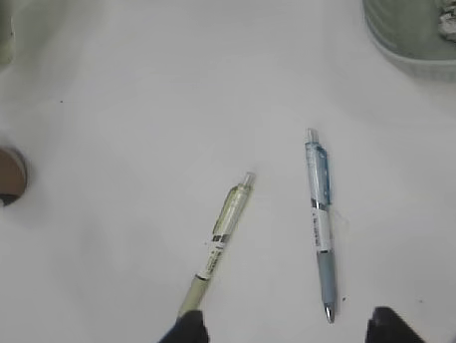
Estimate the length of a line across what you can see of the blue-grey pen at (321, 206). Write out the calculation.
Physical size ≈ 14.9 cm
Edges: (313, 129), (333, 322)
Size in the image = √((333 - 313)² + (322 - 129)²) = 194 px
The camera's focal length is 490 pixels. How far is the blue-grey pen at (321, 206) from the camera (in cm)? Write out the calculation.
Distance = focal length × physical size / size in the image = 490 × 14.9 / 194 = 37.6 cm
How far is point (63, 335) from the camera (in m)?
0.46
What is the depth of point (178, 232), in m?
0.42
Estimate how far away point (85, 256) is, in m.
0.45
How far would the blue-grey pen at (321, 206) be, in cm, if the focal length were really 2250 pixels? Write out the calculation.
Distance = focal length × physical size / size in the image = 2250 × 14.9 / 194 = 172.8 cm
